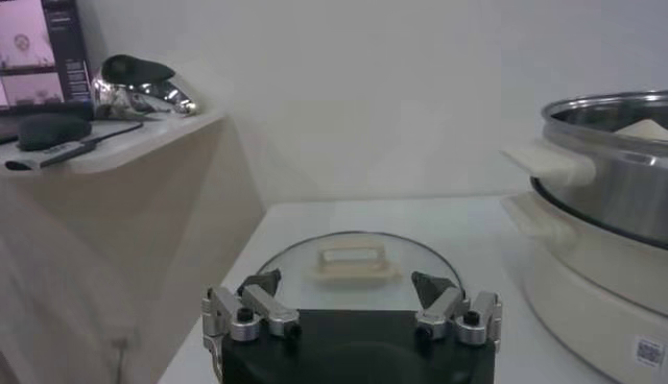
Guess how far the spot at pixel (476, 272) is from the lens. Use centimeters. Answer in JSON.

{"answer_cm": 46.3}

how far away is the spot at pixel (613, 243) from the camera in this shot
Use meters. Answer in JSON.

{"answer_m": 0.267}

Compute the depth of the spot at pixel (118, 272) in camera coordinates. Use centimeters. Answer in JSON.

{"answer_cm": 87.6}

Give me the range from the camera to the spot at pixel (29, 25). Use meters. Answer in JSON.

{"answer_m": 0.639}

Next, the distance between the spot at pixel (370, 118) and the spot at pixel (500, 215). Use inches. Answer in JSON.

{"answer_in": 11.5}

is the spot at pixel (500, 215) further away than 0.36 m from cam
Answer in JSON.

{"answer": true}

